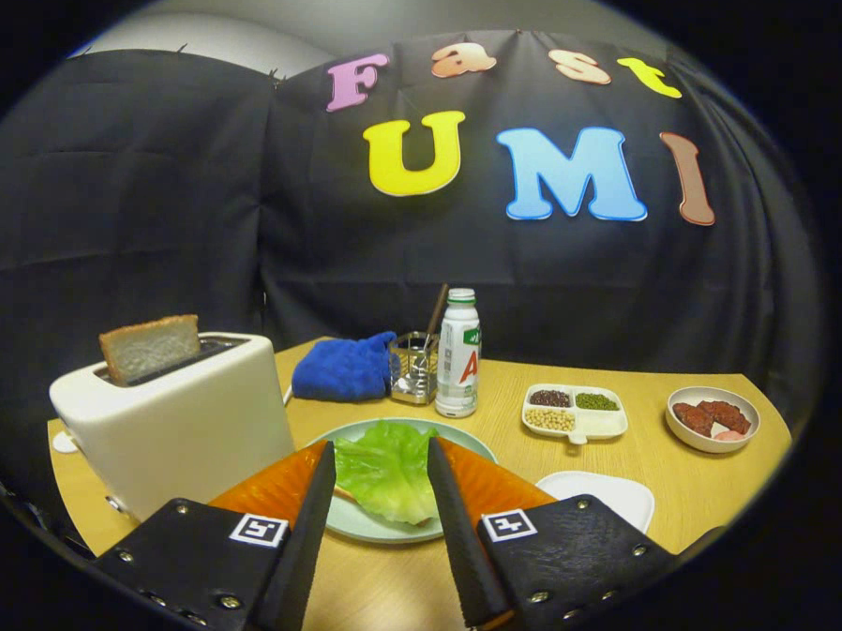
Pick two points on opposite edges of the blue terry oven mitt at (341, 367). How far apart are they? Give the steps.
True size ≈ 17.1 cm
Endpoints: (295, 367), (391, 367)
Size in the image = 391 − 295 = 96 px
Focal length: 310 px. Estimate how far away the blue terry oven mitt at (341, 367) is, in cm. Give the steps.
Depth = focal length × true size / size in the image = 310 × 17.1 / 96 = 55.2 cm
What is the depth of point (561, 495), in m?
0.211
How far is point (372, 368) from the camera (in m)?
0.504
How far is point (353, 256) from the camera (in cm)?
87.2
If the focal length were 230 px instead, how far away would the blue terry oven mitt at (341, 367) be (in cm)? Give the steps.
Depth = focal length × true size / size in the image = 230 × 17.1 / 96 = 41.0 cm
